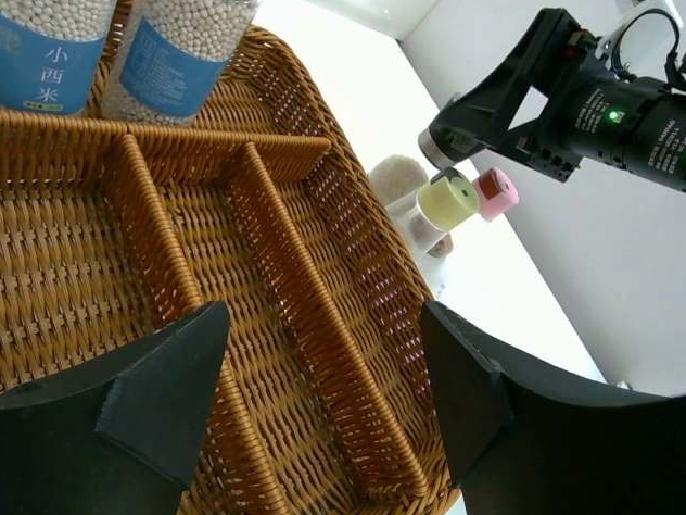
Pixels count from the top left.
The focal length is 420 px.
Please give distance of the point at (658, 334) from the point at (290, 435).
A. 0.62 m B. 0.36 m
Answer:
A. 0.62 m
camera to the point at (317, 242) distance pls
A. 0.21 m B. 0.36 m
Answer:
B. 0.36 m
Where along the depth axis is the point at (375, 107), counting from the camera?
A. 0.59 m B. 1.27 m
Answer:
A. 0.59 m
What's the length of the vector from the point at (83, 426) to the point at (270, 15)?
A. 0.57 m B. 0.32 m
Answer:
A. 0.57 m
